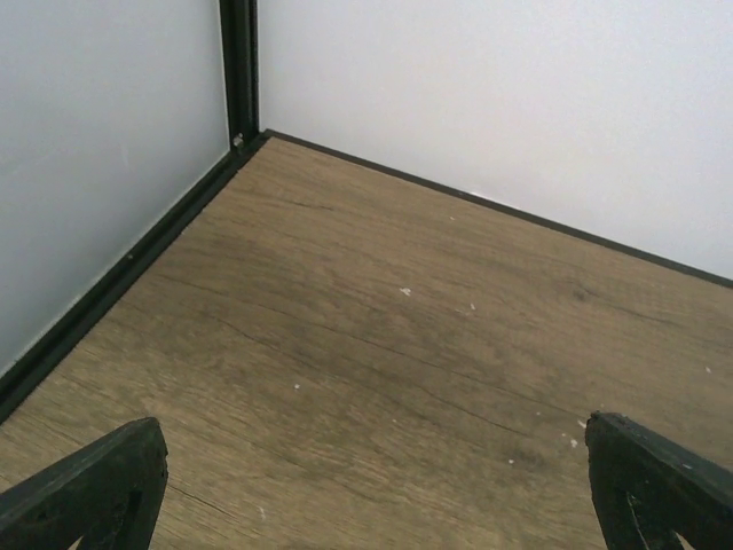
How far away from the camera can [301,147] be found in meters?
0.538

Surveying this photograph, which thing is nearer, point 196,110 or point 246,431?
point 246,431

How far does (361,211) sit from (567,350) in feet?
0.798

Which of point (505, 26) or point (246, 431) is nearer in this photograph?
point (246, 431)

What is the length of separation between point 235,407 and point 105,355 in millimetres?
105

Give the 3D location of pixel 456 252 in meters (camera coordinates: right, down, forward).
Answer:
(0.087, -0.027, 0.459)

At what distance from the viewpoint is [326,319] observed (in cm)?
37.9

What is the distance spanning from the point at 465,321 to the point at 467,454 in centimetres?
12.1

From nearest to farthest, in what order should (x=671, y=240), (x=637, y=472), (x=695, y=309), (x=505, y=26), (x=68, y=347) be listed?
(x=637, y=472)
(x=68, y=347)
(x=505, y=26)
(x=695, y=309)
(x=671, y=240)

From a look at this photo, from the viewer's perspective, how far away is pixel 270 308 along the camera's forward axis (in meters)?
0.376

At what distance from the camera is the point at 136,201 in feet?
1.440

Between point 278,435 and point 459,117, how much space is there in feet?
1.244

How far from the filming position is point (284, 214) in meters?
0.455

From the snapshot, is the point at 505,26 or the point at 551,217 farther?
the point at 551,217

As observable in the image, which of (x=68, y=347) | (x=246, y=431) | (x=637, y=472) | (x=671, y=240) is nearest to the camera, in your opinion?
(x=637, y=472)

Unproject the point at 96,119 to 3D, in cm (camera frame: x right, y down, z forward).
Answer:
(-22.1, -12.8, 35.8)

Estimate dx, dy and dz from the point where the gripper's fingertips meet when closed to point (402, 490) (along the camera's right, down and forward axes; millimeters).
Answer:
(20, 106, 201)

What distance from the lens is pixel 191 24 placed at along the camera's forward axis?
43.1cm

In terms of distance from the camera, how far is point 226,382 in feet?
1.071

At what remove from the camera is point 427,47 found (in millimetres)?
455

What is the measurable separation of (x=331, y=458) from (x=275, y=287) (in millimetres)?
156

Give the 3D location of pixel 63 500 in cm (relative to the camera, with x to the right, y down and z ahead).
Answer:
(-4.5, 3.2, 6.4)

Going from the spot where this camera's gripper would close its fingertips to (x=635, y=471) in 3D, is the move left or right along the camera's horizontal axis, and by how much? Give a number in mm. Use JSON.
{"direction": "right", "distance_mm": 44}

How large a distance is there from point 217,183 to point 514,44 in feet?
1.153

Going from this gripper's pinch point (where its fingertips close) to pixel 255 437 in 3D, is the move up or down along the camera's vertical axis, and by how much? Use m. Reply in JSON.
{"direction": "down", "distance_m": 0.073}

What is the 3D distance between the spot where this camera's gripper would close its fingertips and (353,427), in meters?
0.236

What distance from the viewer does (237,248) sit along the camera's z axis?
41.6 centimetres
